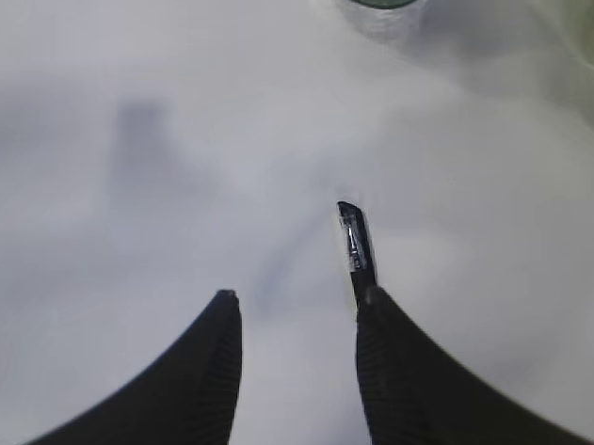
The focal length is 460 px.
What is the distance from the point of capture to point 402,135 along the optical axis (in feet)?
0.883

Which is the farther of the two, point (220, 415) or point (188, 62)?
point (188, 62)

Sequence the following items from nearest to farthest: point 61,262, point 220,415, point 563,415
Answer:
point 220,415
point 563,415
point 61,262

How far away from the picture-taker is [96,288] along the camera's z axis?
271mm

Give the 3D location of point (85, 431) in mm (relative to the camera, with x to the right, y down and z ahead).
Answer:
(-29, 28, 65)

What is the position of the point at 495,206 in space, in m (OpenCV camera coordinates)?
(0.113, -0.009, 0.262)

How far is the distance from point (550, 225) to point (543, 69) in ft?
0.300

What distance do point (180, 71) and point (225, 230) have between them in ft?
0.340

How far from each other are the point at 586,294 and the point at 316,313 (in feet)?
0.487

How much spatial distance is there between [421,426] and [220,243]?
21.2 cm

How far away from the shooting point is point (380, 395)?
95mm

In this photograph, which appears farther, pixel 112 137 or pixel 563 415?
pixel 112 137

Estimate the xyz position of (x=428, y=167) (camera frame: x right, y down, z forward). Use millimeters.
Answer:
(76, -32, 266)

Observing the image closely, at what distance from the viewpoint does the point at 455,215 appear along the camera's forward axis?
26.3 cm

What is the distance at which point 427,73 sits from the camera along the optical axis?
27.2cm

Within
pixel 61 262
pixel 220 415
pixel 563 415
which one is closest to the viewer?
pixel 220 415

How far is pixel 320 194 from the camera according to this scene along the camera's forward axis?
0.269 m

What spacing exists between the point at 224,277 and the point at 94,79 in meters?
0.147

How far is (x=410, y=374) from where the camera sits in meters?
0.079

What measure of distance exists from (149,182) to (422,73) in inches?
6.89

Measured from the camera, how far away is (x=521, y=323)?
25.6 centimetres

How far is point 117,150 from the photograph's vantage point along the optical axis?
280 millimetres

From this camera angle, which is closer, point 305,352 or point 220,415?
point 220,415
